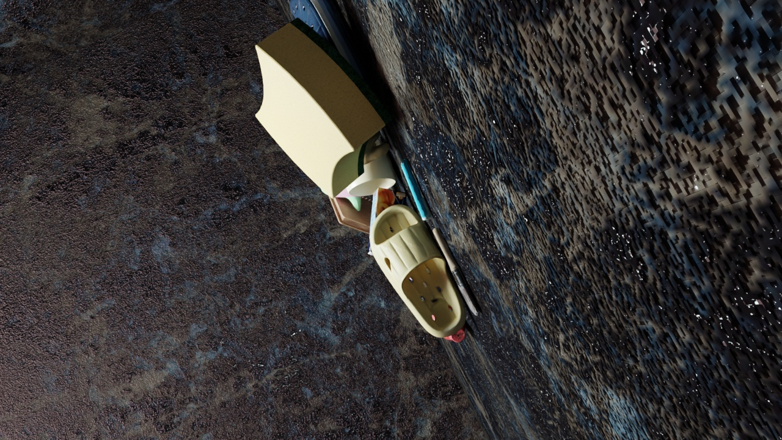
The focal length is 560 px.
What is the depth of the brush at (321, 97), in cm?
85.8
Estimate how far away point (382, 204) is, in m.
1.076
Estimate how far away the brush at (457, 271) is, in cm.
88.3
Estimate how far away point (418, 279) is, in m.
0.971
